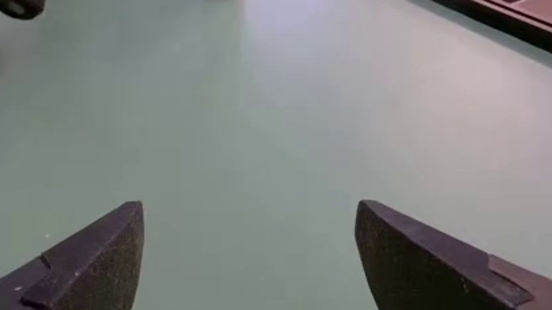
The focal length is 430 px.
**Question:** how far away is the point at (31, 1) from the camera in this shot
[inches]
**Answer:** 16.3

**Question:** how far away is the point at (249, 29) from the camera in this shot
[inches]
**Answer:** 18.5

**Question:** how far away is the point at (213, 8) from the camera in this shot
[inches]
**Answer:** 20.2

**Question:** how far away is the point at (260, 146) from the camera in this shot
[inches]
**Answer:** 13.2

